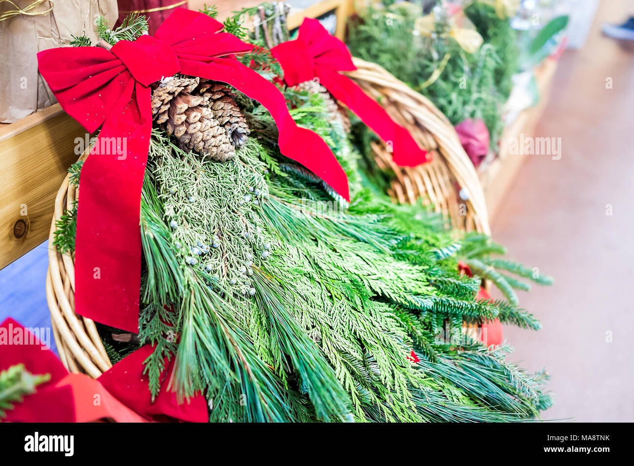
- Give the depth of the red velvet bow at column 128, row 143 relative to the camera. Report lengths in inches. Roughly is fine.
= 24
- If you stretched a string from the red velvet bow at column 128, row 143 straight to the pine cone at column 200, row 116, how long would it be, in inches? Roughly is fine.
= 3
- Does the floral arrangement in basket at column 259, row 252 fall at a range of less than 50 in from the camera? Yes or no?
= Yes
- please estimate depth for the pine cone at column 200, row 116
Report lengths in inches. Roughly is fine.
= 25
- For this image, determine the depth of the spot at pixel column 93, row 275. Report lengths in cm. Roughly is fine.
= 59
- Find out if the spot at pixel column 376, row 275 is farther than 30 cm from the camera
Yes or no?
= Yes
